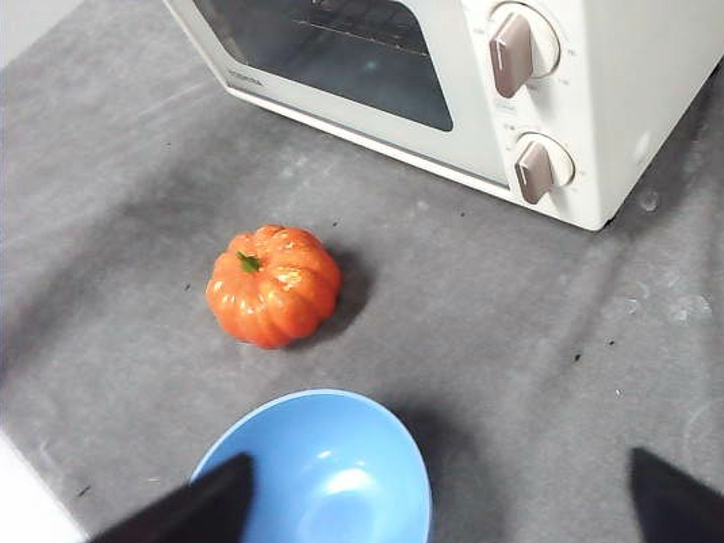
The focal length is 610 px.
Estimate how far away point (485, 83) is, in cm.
31.2
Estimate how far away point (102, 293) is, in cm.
49.0
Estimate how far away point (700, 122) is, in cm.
41.7
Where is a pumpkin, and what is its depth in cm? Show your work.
Pixel: (272, 290)
Edge pixels: (227, 331), (317, 241)
Size in pixels = sqrt((317 - 227)^2 + (331 - 241)^2) = 127 px
Real size ≈ 8.1 cm
Distance from the camera = focal length * real size / size in pixels = 610 * 8.1 / 127 = 38.9 cm
